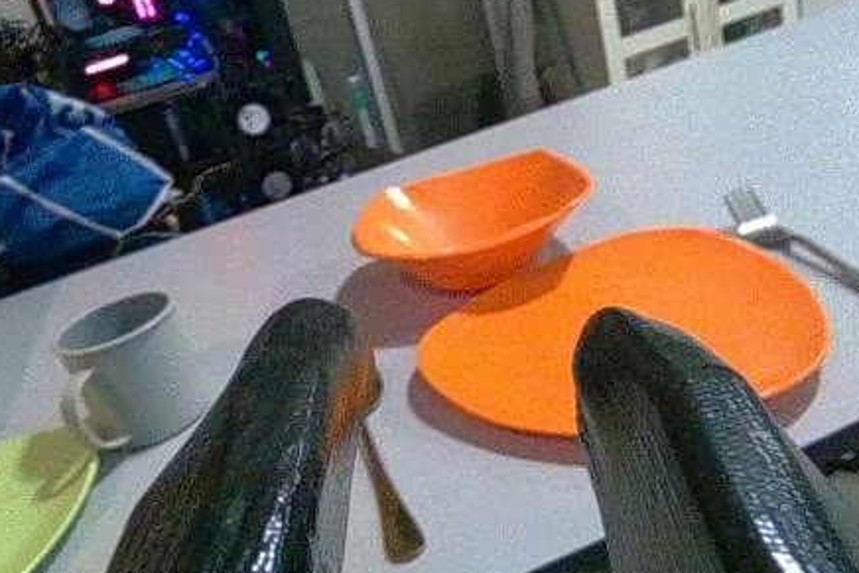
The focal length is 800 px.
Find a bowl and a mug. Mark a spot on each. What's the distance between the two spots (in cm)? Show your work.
Bowl: at (467, 227), depth ≈ 64.0 cm
Mug: at (131, 394), depth ≈ 47.6 cm
Offset in the image plane ≈ 24.1 cm
Depth offset = 64.0 - 47.6 = 16.4 cm
Total distance = √(offset in the image plane² + depth offset²) = √(24.1² + 16.4²) = 29.2 cm
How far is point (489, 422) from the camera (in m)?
0.414
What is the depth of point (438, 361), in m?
0.471
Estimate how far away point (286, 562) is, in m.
0.060
